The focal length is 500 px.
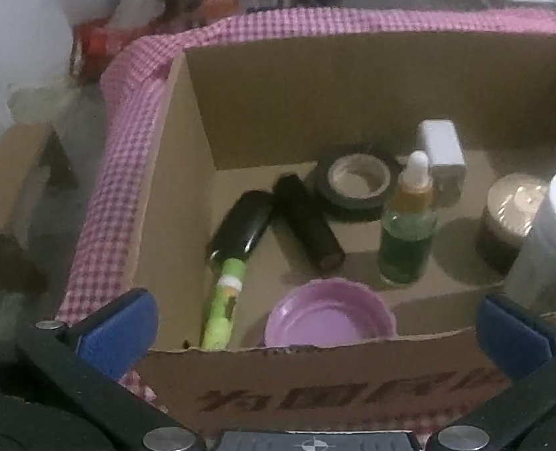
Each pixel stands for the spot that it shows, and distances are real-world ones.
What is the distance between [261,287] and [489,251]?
147 millimetres

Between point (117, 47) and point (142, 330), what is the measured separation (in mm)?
1249

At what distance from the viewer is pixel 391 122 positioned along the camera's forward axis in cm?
35.1

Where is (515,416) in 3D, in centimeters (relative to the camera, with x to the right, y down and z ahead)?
(3.5, 3.0, 6.5)

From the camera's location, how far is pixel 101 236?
34.4 centimetres

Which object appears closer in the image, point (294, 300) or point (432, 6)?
point (294, 300)

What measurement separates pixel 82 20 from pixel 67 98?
0.252 metres

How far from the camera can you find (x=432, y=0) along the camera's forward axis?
1478mm

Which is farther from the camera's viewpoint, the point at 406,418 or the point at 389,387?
the point at 406,418

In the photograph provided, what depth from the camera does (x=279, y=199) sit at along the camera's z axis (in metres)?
0.338

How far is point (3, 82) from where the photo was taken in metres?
1.301

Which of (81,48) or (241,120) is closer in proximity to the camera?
(241,120)

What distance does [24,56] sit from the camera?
4.124ft

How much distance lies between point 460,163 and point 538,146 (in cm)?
11.6

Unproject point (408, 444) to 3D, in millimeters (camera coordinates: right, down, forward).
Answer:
(18, 31, 63)

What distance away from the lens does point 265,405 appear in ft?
0.700

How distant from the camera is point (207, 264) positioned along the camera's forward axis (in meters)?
0.314

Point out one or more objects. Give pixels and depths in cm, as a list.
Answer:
- tape roll [357,179]: 35.5 cm
- box [448,393]: 21.9 cm
- white plug [440,144]: 31.9 cm
- purple lid [327,321]: 28.0 cm
- gold tin [511,210]: 27.9 cm
- green dropper bottle [408,222]: 25.8 cm
